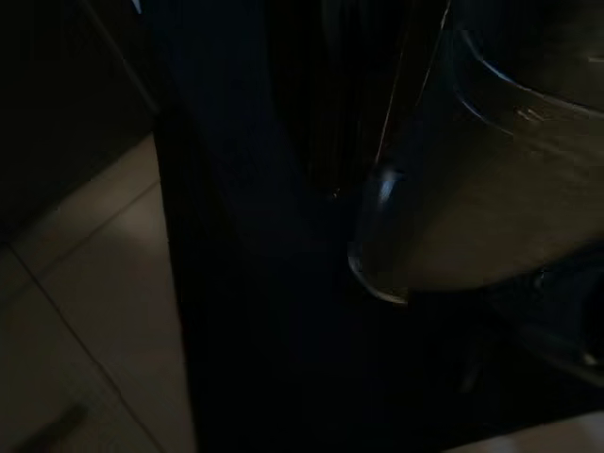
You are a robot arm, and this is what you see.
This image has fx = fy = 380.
Need the farther of the spot at (243, 192) and the spot at (424, 52) from the camera.
=> spot at (243, 192)
Let me know the depth of the spot at (192, 438). Give it in centimeters. Digits only.
=> 55.1
Depth reading at the spot at (328, 158), in centimeters? Digits only.
=> 8.6
